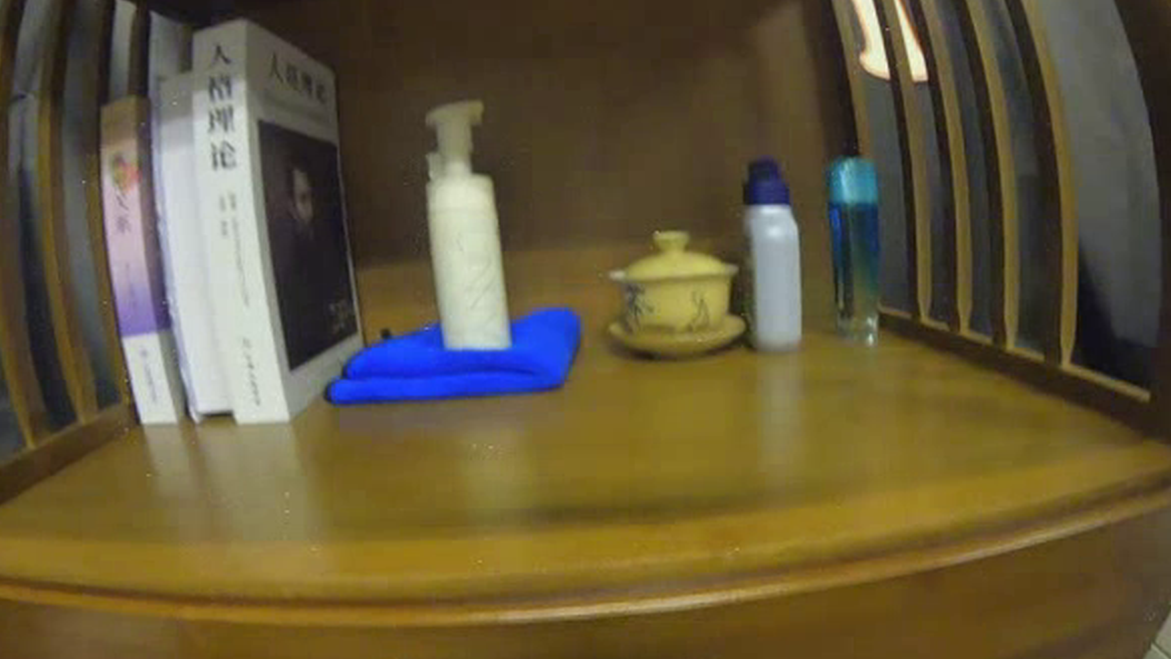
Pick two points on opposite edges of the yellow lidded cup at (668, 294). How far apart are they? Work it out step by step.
Real size: about 7.0 cm
Endpoints: (619, 294), (732, 294)
Size in pixels = 732 - 619 = 113 px
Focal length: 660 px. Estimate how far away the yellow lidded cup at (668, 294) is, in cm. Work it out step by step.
Depth = focal length * real size / size in pixels = 660 * 7.0 / 113 = 40.9 cm
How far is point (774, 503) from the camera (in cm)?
20.2
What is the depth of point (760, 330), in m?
0.399
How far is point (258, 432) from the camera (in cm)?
33.3
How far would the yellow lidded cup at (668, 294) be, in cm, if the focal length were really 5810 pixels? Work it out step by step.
Depth = focal length * real size / size in pixels = 5810 * 7.0 / 113 = 359.9 cm
